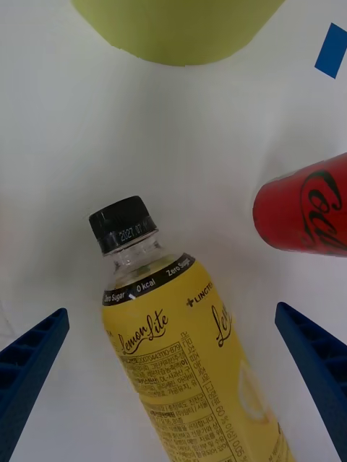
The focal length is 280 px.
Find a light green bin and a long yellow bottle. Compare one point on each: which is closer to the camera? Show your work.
Light green bin: pixel (177, 29), depth ≈ 15.4 cm
Long yellow bottle: pixel (181, 346), depth ≈ 12.6 cm
Compare the depths: 12.6 < 15.4
Answer: long yellow bottle
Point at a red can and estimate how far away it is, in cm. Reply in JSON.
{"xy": [304, 213], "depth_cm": 14.1}
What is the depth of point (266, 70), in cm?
20.4
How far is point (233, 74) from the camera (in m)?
0.199
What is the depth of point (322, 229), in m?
0.131
